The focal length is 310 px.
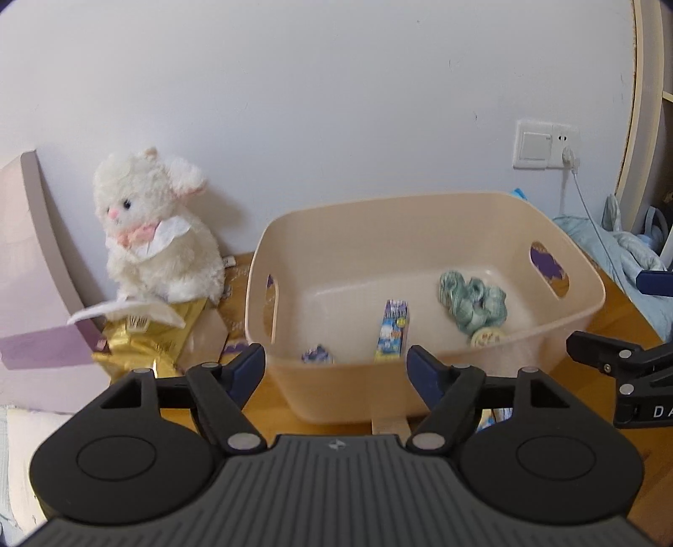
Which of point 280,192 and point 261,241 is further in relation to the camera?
point 280,192

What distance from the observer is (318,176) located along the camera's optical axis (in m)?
0.437

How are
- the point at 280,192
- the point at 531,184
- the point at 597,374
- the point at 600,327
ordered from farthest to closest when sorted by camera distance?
the point at 531,184 → the point at 280,192 → the point at 600,327 → the point at 597,374

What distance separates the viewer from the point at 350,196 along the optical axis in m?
0.467

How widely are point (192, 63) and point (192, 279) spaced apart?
0.925 feet

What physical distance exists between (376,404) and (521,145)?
0.484 metres

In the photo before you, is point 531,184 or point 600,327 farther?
point 531,184

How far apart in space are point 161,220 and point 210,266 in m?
0.098

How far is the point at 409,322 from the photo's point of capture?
1.137ft

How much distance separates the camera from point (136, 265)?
0.326 meters

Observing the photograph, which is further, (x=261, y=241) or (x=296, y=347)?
(x=296, y=347)

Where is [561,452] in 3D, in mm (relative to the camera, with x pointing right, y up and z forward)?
(48, -38, 46)

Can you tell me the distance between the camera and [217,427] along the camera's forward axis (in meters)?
0.065

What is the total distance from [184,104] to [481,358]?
0.434 m

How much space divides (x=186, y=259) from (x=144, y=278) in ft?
0.238

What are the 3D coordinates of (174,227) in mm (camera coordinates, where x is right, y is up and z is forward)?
(-187, 55, 322)

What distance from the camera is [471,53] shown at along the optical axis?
0.343 meters

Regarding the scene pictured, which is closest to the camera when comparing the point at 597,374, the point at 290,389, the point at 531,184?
the point at 290,389

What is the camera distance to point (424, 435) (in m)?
0.062

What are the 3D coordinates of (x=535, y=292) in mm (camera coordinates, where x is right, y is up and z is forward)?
(227, -19, 311)

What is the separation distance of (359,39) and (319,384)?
39.9 cm

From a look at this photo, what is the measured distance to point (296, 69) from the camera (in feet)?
1.105

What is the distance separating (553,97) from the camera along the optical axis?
0.390 m
